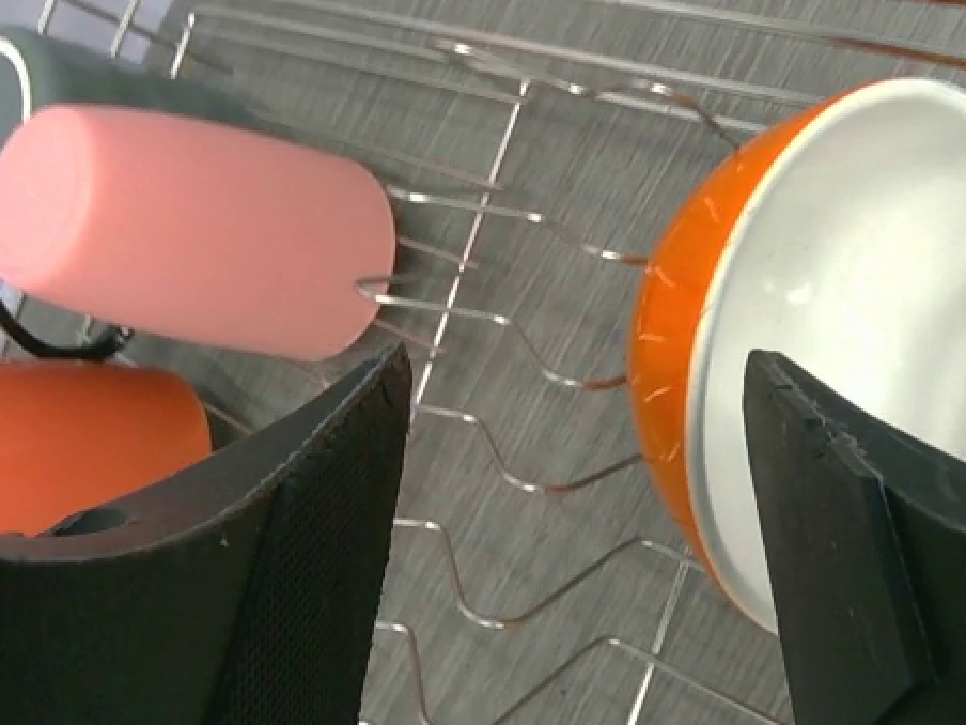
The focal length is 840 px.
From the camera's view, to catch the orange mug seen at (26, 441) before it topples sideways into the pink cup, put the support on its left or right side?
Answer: right
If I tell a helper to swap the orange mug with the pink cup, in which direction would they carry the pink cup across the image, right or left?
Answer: left
